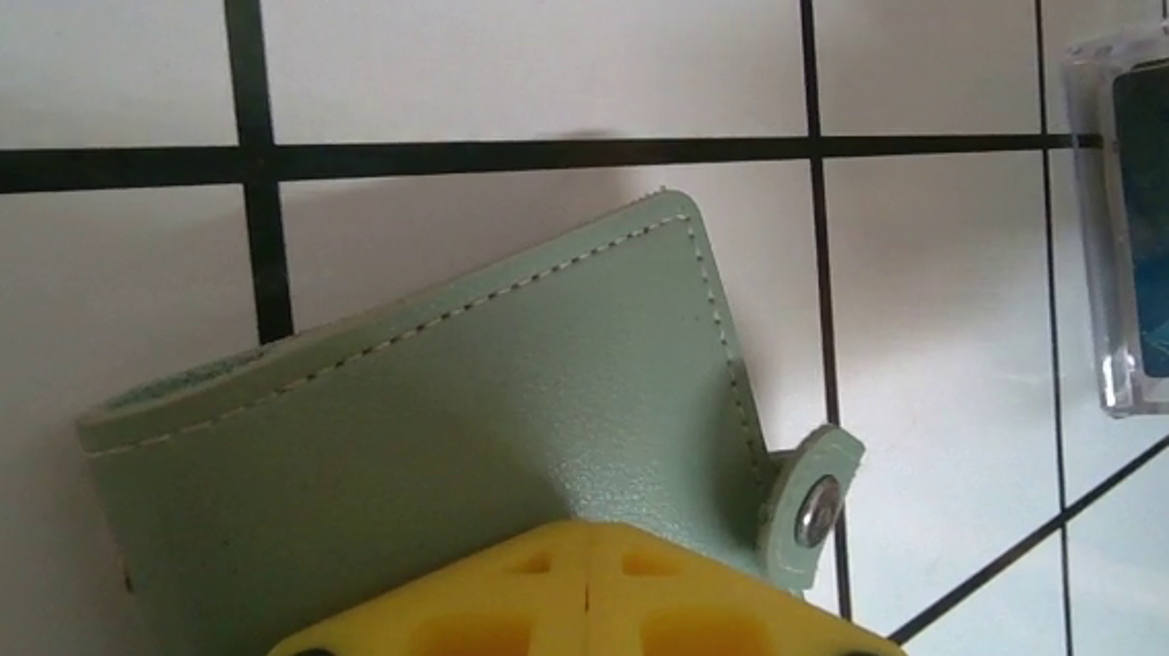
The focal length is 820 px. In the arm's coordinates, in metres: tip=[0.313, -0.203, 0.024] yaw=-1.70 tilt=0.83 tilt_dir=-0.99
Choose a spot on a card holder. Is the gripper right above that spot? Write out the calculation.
Card holder: pixel (436, 434)
Spot straight below the gripper: (507, 531)
Gap right in the image ~ -0.020 m
Gap up in the image ~ 0.018 m
Image right, in the arm's axes = (cos(yaw), sin(yaw)) = (cos(-1.70), sin(-1.70)) = (-0.129, -0.992)
Image up, in the arm's axes = (-sin(yaw), cos(yaw)) = (0.992, -0.129)
Move = gap right * image right + gap up * image up = -0.020 * (-0.129, -0.992) + 0.018 * (0.992, -0.129) = (0.020, 0.018) m
New position = tip + move = (0.313, -0.203) + (0.020, 0.018) = (0.333, -0.185) m
Length of the move = sqrt(0.020**2 + 0.018**2) = 0.027 m
Lined up (within 0.02 m)? 0.027 >= 0.02, so no
